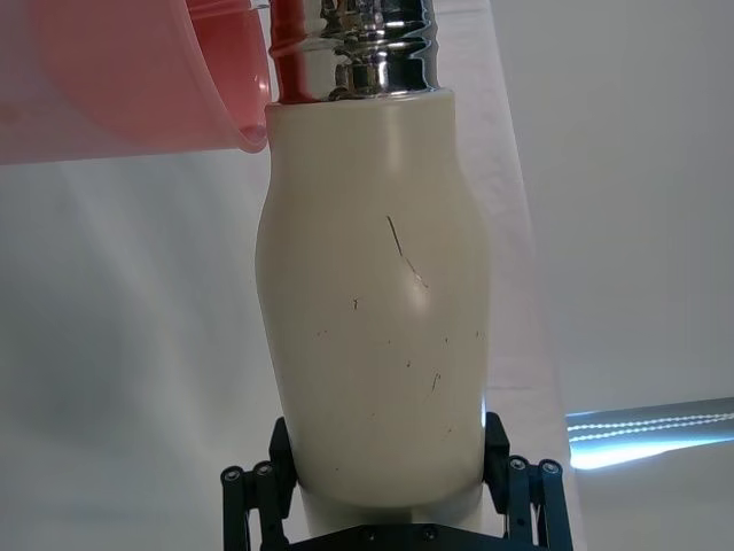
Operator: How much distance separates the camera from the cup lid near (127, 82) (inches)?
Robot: 3.4 inches
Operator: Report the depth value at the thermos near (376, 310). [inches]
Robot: 4.2 inches
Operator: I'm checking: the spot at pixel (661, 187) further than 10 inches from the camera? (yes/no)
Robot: yes
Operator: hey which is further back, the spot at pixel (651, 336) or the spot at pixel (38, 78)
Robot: the spot at pixel (651, 336)
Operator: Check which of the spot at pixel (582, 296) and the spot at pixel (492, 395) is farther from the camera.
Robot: the spot at pixel (582, 296)
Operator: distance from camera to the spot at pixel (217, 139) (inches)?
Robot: 4.0 inches
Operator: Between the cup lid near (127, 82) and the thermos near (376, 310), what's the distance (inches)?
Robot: 2.8 inches
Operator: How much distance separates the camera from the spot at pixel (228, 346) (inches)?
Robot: 11.6 inches
